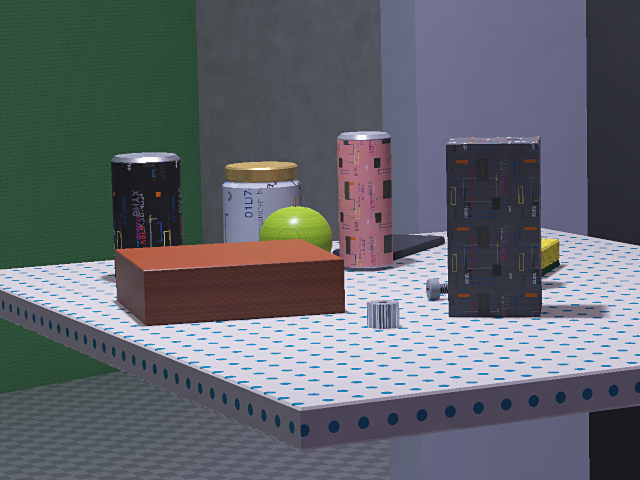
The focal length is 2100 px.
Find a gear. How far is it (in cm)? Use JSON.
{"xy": [383, 314], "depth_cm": 172.2}
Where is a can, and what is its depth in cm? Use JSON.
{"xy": [365, 201], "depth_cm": 204.3}
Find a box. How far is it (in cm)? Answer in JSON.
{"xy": [229, 281], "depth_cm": 177.7}
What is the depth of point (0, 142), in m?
5.36
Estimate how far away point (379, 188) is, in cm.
204.5
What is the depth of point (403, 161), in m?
3.40
